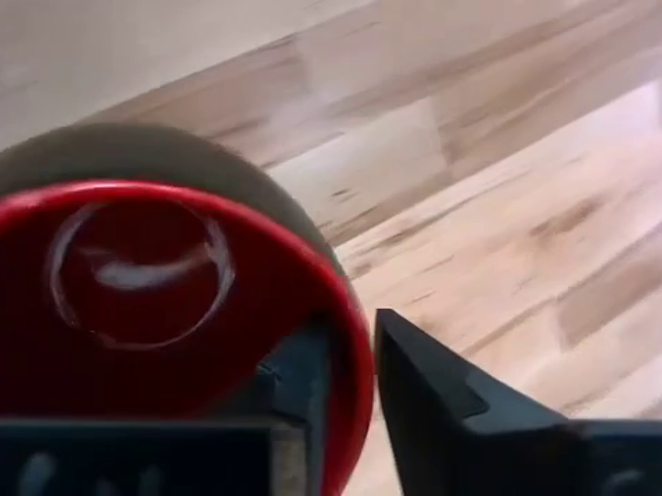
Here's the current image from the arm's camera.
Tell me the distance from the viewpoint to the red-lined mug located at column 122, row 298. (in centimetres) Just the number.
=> 16.5
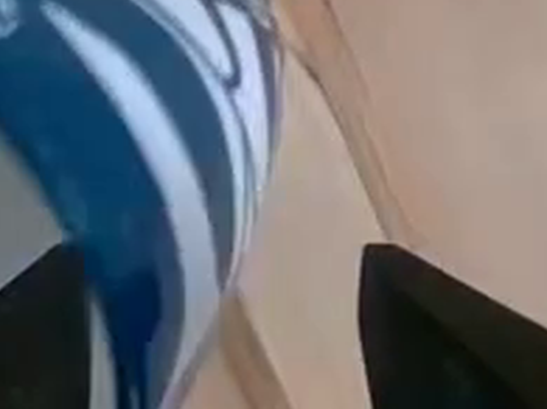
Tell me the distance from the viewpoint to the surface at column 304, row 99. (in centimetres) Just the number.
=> 18.8
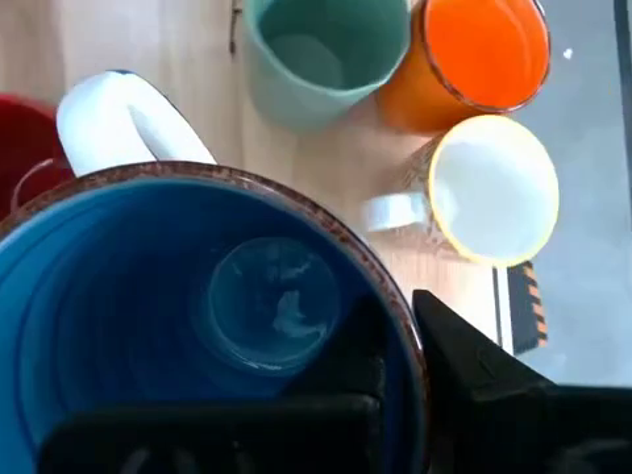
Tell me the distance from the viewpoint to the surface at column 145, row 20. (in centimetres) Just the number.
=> 33.9
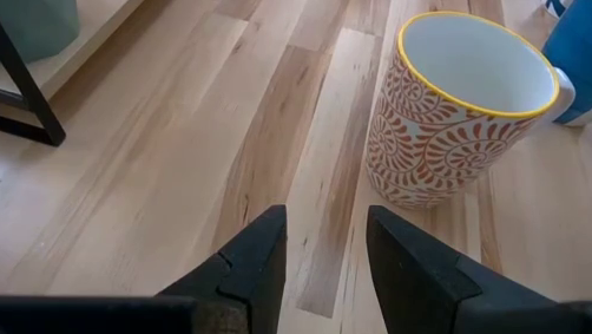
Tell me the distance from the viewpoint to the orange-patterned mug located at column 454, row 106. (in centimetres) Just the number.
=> 17.8
